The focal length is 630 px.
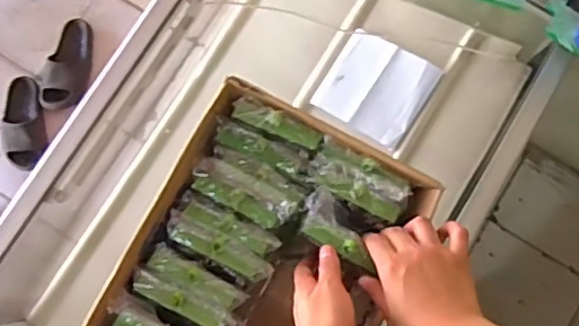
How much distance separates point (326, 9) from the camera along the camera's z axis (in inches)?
56.66

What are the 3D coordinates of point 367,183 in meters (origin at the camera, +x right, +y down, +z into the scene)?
(0.074, 0.019, 0.595)

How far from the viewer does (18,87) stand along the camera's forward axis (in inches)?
70.67

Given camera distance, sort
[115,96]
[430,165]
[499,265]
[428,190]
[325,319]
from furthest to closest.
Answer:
1. [499,265]
2. [430,165]
3. [115,96]
4. [428,190]
5. [325,319]

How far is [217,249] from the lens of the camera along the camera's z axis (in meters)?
0.61

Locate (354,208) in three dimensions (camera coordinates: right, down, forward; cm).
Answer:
(6.3, 4.3, 60.5)

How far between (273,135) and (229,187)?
6.7 centimetres

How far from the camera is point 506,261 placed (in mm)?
1729

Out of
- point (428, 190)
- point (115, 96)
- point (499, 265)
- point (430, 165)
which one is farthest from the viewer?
point (499, 265)

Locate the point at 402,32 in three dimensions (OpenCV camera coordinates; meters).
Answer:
(0.183, -0.212, 1.017)

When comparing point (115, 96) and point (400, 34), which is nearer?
point (115, 96)

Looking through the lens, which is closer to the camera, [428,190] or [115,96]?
[428,190]

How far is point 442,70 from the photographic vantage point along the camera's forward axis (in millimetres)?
969

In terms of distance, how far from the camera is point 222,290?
0.61 m

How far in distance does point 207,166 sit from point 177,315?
5.69 inches

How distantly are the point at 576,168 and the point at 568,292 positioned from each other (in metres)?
0.35

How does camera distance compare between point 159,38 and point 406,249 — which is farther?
point 159,38

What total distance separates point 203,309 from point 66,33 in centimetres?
139.0

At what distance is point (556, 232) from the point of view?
1738 mm

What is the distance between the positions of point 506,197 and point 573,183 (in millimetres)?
199

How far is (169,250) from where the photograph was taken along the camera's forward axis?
0.61 meters

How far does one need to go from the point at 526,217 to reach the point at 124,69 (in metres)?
1.29

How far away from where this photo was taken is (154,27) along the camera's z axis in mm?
841
